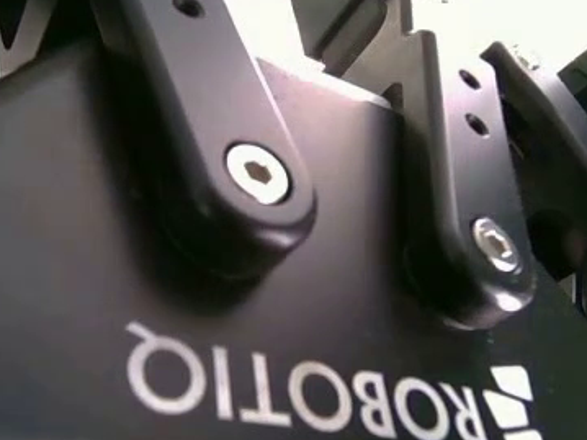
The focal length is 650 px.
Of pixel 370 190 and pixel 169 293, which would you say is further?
pixel 370 190

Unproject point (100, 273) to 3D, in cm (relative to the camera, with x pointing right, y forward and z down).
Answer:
(-2.0, 6.6, 0.6)

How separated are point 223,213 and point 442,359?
3.6 cm

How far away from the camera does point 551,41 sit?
21.2cm

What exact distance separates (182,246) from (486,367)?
0.146 ft

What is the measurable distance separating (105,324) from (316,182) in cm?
3.8

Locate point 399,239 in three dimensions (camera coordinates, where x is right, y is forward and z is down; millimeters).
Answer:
(15, 93, 3)

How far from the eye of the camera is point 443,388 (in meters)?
0.083

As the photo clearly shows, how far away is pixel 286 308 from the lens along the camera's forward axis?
0.250 feet

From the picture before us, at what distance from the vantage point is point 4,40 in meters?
0.120

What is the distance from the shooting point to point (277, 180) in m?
0.077

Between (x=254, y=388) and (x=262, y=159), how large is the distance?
0.087ft

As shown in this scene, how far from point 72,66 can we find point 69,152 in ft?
0.048

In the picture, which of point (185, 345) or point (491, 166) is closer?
point (185, 345)

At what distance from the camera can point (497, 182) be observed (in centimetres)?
10.1

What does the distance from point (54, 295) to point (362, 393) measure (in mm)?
36

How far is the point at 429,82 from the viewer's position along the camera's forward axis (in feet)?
0.358

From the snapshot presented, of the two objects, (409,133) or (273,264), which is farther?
(409,133)

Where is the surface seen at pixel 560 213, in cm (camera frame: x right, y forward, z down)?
(5.1, 13.0, -0.1)

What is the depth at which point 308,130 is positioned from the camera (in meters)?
0.095

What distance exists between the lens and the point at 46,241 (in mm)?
65
